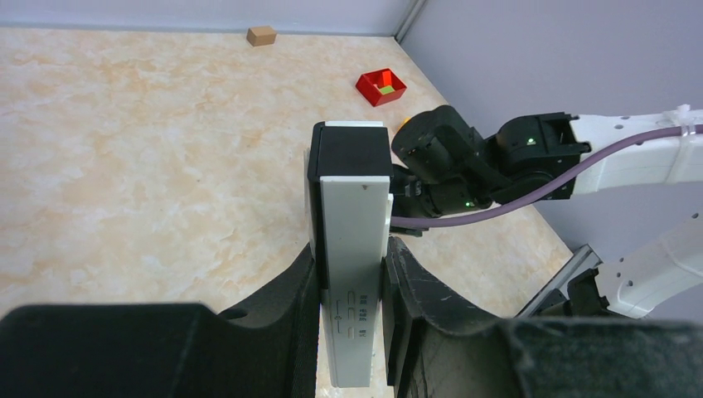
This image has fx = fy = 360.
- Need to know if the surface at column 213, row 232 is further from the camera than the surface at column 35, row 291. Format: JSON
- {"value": true}
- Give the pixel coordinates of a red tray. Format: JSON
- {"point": [381, 86]}
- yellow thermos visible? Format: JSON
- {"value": false}
